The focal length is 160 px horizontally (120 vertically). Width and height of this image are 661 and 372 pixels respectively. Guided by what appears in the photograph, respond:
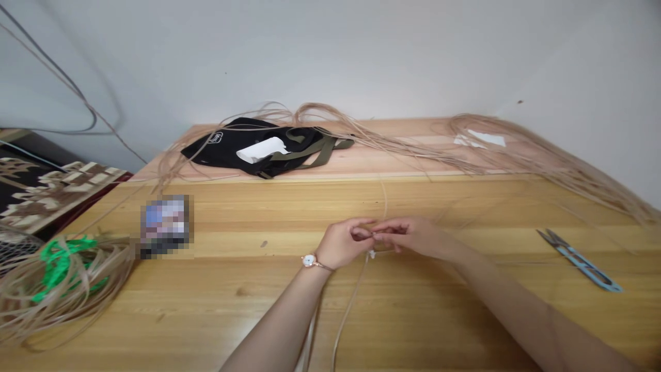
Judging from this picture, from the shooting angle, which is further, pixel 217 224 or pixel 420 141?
pixel 420 141

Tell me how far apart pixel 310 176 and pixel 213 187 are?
0.786ft

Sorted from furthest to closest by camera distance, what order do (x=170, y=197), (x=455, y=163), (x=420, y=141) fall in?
(x=420, y=141) → (x=455, y=163) → (x=170, y=197)

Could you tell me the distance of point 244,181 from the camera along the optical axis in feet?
1.351

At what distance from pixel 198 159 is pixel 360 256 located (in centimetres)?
52.9

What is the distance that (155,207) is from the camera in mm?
378

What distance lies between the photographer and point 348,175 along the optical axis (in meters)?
0.419

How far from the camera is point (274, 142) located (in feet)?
1.521

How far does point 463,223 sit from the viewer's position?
12.39 inches

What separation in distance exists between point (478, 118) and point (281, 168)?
2.375 feet

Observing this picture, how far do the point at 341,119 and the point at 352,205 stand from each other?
0.436m

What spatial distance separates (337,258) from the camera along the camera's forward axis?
0.226 m

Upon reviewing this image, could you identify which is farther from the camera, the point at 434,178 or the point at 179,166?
the point at 179,166

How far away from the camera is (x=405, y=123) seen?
0.579 metres

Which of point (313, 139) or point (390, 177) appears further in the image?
point (313, 139)

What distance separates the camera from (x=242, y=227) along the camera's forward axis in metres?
0.331

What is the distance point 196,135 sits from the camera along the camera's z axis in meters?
0.565

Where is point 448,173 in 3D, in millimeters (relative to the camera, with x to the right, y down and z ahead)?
(304, -45, 414)

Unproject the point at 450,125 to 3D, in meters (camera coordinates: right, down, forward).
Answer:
(0.417, -0.278, 0.559)

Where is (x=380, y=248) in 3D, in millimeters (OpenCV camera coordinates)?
(86, 136, 272)

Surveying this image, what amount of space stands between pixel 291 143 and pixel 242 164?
0.166 m

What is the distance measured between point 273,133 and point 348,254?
496mm

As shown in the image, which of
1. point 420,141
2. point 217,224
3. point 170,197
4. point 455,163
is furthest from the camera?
point 420,141
